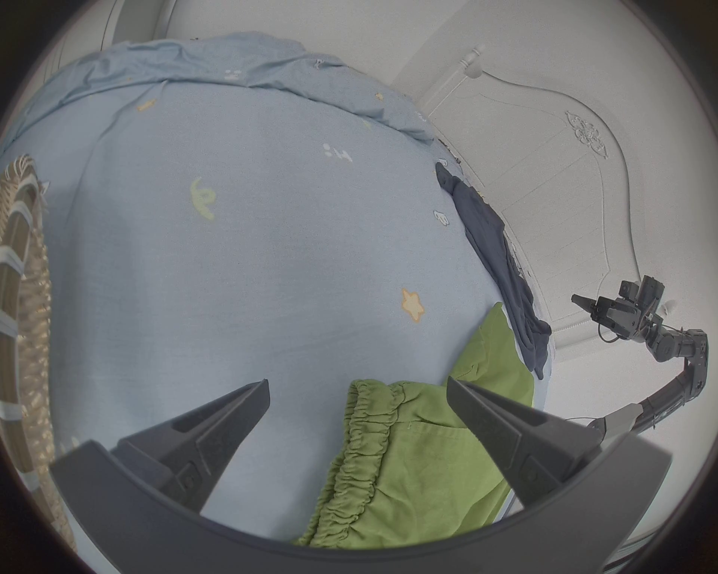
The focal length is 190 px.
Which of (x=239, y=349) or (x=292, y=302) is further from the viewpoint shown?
(x=292, y=302)

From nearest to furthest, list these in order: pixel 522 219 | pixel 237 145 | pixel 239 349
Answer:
pixel 239 349
pixel 237 145
pixel 522 219

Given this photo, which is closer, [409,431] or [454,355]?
[409,431]

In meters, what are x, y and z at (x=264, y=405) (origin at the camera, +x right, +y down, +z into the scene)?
(-0.047, 0.060, 0.083)

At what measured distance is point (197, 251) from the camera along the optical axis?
0.114 meters

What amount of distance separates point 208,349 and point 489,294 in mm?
435

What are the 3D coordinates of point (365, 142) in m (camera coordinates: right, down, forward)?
(0.014, -0.283, 0.325)

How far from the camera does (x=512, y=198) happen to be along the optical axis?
2.043ft

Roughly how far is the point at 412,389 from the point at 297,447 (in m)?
0.087

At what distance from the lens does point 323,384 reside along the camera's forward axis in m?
0.128

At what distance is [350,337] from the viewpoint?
154mm

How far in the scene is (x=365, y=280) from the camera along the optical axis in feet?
0.611

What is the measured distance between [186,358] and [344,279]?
0.439 ft

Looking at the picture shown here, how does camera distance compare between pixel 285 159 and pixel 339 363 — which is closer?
pixel 339 363

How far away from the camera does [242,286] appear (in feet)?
0.408

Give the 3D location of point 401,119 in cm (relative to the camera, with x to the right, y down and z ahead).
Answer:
(12.5, -49.4, 45.6)

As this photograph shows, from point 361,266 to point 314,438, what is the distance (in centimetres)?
15.0

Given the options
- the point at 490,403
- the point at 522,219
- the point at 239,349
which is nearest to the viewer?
the point at 490,403

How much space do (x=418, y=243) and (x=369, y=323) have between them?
0.153m

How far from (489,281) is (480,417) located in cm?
39.6

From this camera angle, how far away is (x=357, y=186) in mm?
243

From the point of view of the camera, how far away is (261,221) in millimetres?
150

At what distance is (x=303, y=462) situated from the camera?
0.098 m
